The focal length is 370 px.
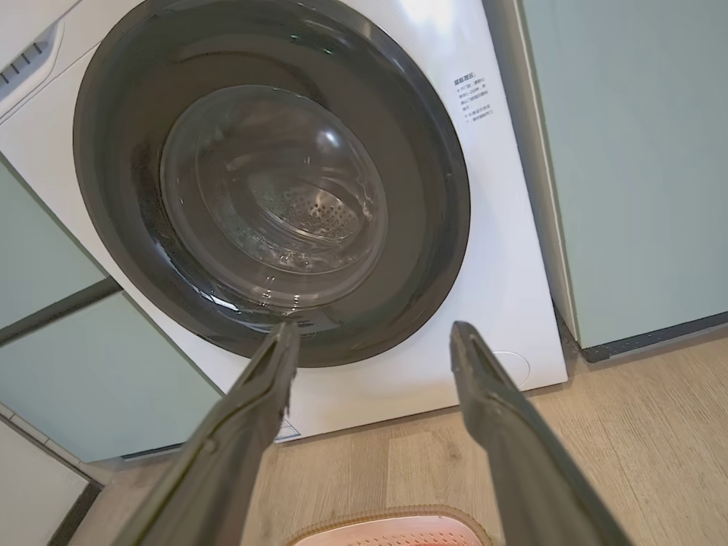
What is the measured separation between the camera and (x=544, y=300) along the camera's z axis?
54.6 cm

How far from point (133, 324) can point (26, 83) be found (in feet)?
1.26

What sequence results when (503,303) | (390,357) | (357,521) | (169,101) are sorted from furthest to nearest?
(390,357)
(503,303)
(357,521)
(169,101)

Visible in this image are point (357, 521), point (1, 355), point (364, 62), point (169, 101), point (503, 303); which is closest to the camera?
point (364, 62)

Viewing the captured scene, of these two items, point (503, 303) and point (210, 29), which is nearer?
point (210, 29)

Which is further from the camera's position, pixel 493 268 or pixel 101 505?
pixel 101 505

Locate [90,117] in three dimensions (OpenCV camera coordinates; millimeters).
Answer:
(-314, -179, 423)

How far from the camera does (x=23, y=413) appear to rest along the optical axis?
85.5 centimetres

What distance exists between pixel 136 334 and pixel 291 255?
34.0 cm

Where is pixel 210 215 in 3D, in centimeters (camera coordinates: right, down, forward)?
(-21.7, -8.1, 53.0)

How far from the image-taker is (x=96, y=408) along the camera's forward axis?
31.90 inches

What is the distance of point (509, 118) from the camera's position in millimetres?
420

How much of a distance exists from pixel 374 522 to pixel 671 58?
0.64m

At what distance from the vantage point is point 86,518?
937 mm

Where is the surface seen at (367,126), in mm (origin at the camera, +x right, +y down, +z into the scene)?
(3, -164, 417)

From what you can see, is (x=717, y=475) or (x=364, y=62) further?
(x=717, y=475)

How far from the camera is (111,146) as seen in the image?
1.464 feet

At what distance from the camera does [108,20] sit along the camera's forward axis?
0.39 metres

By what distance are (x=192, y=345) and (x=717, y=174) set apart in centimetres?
80.7

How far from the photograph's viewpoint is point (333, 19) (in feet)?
1.18

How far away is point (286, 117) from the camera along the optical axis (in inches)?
17.63

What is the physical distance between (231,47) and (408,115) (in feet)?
0.65

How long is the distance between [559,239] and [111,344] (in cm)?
77.0
